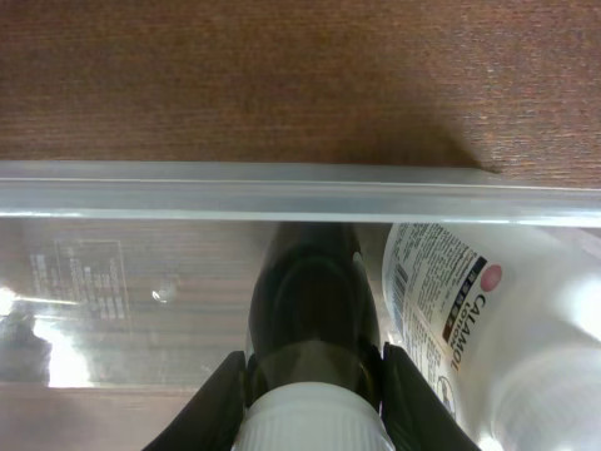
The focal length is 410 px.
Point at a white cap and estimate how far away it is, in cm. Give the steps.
Position in the image: (309, 415)
Edge pixels: (246, 416), (378, 416)
Size in pixels = 378 − 246 = 132 px
Real size ≈ 2.4 cm
Distance from the camera = focal length × real size ÷ size in pixels = 410 × 2.4 ÷ 132 = 7.5 cm
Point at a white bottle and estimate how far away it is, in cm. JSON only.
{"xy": [516, 315], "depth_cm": 8.2}
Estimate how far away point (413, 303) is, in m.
0.125
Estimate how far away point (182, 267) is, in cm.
18.5
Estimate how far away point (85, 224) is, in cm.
18.0
